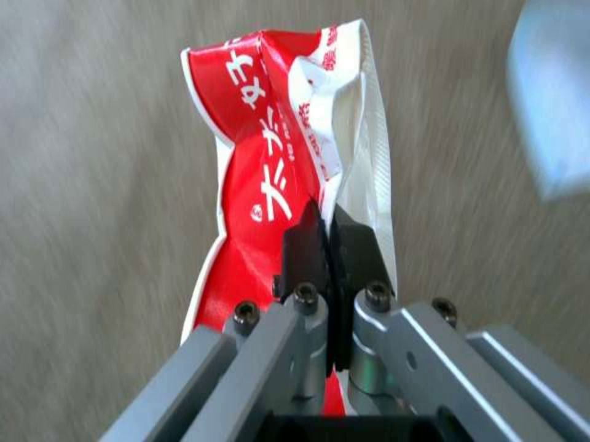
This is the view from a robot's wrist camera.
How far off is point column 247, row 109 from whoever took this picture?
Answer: 167 millimeters.
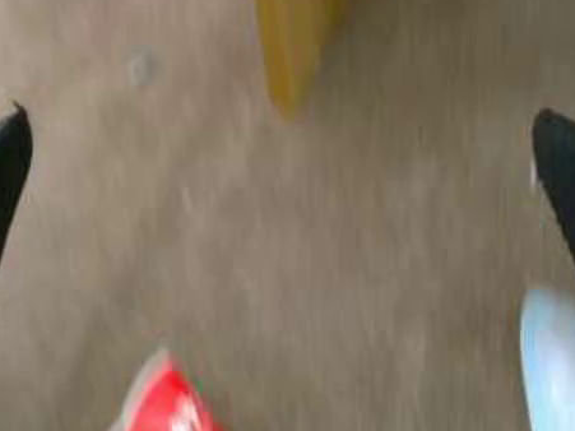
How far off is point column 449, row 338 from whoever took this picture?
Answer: 459 millimeters.
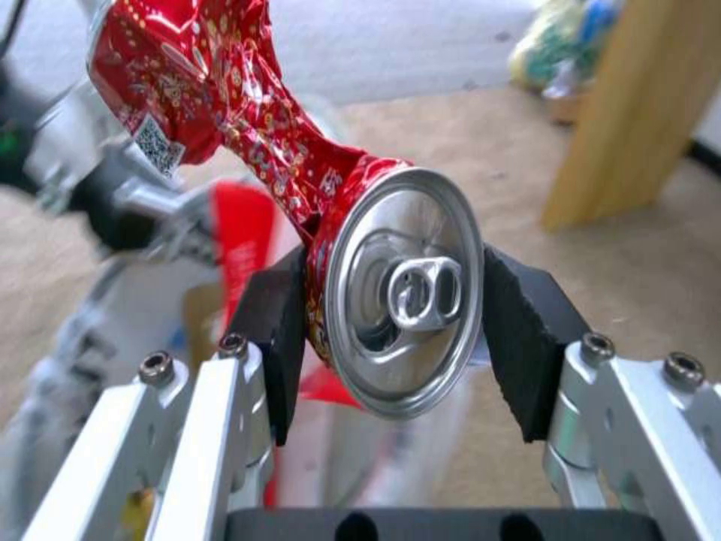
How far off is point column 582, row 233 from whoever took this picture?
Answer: 841 millimeters.
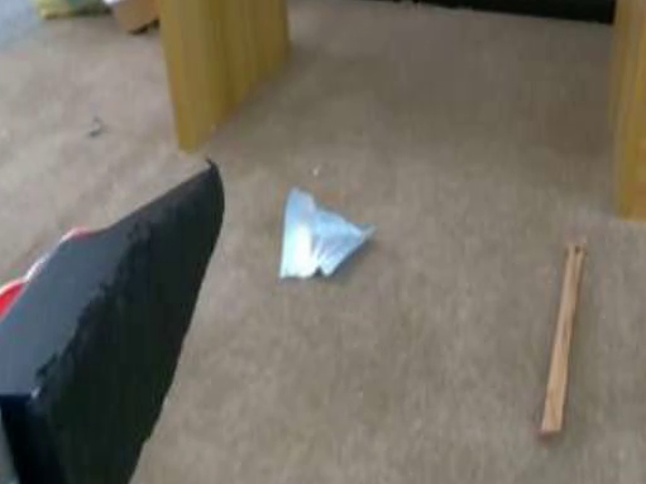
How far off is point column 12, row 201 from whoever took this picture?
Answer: 951 millimeters.
